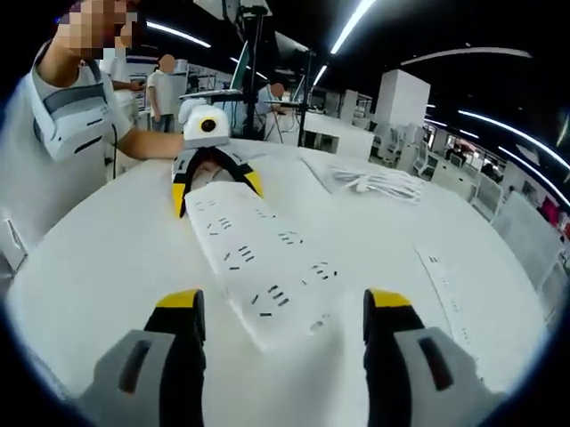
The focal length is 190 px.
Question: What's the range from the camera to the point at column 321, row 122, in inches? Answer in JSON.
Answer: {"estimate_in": 73.8}

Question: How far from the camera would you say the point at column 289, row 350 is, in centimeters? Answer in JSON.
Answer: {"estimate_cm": 10.9}

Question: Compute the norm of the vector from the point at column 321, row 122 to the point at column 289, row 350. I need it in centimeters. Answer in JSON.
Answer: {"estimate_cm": 211.1}

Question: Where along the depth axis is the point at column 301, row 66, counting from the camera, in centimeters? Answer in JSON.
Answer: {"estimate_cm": 133.0}

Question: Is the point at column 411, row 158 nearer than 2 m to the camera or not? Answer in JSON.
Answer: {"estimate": false}

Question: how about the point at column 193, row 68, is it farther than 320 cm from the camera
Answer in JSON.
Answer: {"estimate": true}

